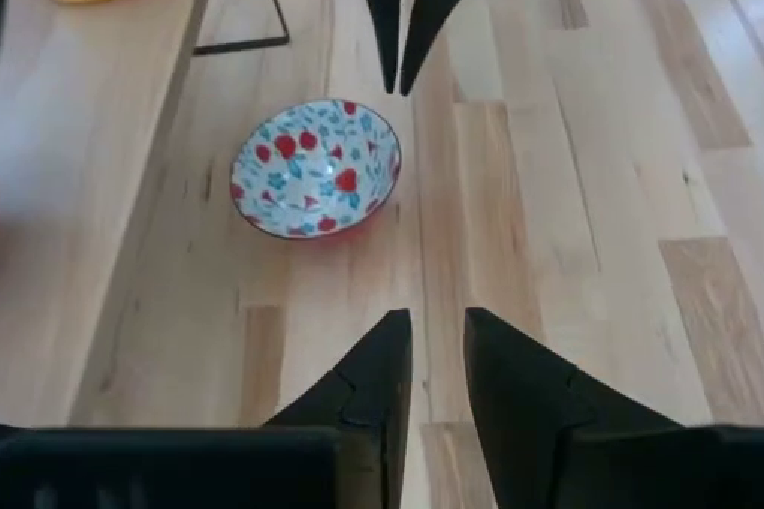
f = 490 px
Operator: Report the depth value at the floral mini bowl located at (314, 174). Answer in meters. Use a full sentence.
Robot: Relative to the camera, the floral mini bowl located at (314, 174) sits at a depth of 0.385 meters.
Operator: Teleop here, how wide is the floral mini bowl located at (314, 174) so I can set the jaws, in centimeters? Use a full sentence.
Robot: The floral mini bowl located at (314, 174) has a width of 12.1 centimeters.
